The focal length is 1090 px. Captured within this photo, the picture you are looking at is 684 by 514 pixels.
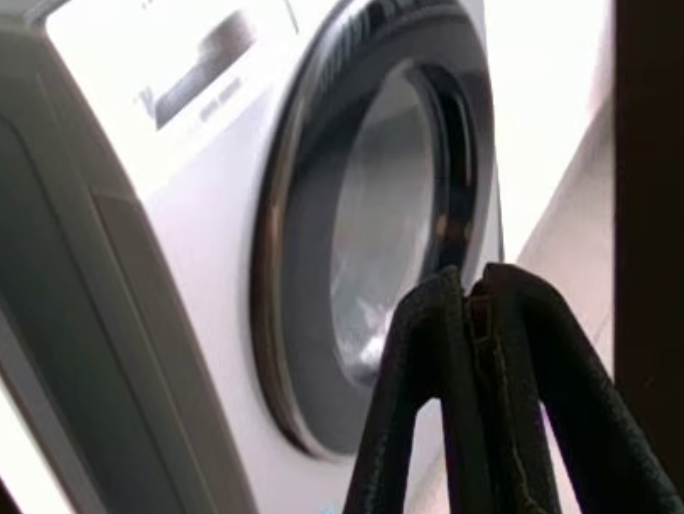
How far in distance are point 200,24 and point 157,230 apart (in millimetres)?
167

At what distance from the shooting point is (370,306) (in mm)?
1148

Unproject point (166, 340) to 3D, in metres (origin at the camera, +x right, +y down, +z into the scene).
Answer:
(-0.144, 0.071, 0.893)

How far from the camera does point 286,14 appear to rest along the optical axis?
0.929m

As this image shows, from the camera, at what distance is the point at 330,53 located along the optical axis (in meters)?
0.964

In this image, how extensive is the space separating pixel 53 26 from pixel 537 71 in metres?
0.930

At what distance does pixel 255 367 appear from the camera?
3.149ft

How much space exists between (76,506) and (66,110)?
29.4cm

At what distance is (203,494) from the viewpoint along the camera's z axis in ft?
3.392

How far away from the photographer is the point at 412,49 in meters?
1.077

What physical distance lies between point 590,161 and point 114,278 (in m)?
1.160

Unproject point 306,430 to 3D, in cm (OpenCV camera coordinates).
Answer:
(-3.2, 16.3, 99.7)

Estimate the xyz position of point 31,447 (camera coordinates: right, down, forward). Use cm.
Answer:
(-22.0, 13.6, 76.3)

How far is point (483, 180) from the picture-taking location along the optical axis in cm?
126.8

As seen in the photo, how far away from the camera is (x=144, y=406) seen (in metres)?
0.974

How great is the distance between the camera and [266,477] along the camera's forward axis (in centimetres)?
100.9
